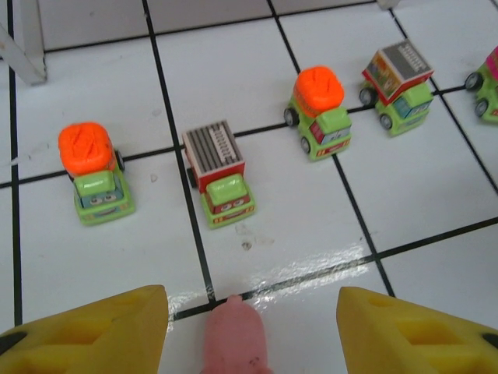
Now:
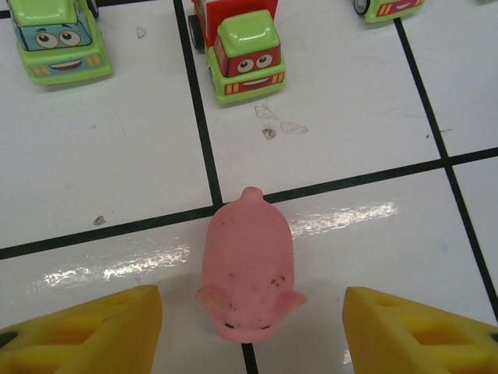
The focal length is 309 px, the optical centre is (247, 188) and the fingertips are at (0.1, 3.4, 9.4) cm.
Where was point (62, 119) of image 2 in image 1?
[101, 246]
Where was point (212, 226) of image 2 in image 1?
[208, 324]
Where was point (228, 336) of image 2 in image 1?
out of view
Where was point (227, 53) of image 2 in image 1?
[213, 203]
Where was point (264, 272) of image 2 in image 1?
[244, 355]
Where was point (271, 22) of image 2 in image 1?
[241, 180]
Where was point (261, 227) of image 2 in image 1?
[241, 323]
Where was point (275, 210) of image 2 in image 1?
[251, 309]
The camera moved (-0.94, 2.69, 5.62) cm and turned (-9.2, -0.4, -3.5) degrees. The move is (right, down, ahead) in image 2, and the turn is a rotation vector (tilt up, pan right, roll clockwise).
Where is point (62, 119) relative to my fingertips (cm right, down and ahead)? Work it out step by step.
In image 1: (101, 246)
Lens distortion: small
Corrected for the turn = (101, 246) rotated by (9.2, 0.4, 3.5) degrees = (104, 187)
Parallax in y = 187 - 119 = 68 px
Pixels from centre = 187 - 188 = -1 px
Depth = (focal length * move down - pixels from centre * move ahead) / parallax = (309 * 2.69 - (-1) * 5.62) / 68 = (831.21 - (-5.62)) / 68 = 836.83 / 68 = 12.3 cm
Right of the camera = (x - centre x) * depth / focal length = (62 - 247) * 12.3 / 309 = -7.4 cm
Down from the camera = (y - centre y) * depth / focal length = (119 - 188) * 12.3 / 309 = -2.7 cm
From the fingertips = (right, down, depth) - fingertips = (-7.4, -2.7, 12.3) - (0.1, 3.4, 9.4) = (-7.5, -6.1, 2.9) cm
Between the fingers? no
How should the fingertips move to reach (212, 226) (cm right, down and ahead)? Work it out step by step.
In image 1: (208, 324)
Lens distortion: small
Corrected for the turn = (208, 324) rotated by (9.2, 0.4, 3.5) degrees = (206, 266)
Parallax in y = 266 - 226 = 40 px
Pixels from centre = 266 - 188 = 78 px
Depth = (focal length * move down - pixels from centre * move ahead) / parallax = (309 * 2.69 - 78 * 5.62) / 40 = (831.21 - 438.36) / 40 = 392.85 / 40 = 9.8 cm
Right of the camera = (x - centre x) * depth / focal length = (212 - 247) * 9.8 / 309 = -1.1 cm
Down from the camera = (y - centre y) * depth / focal length = (226 - 188) * 9.8 / 309 = 1.2 cm
From the fingertips = (right, down, depth) - fingertips = (-1.1, 1.2, 9.8) - (0.1, 3.4, 9.4) = (-1.2, -2.2, 0.4) cm
Between the fingers? maybe
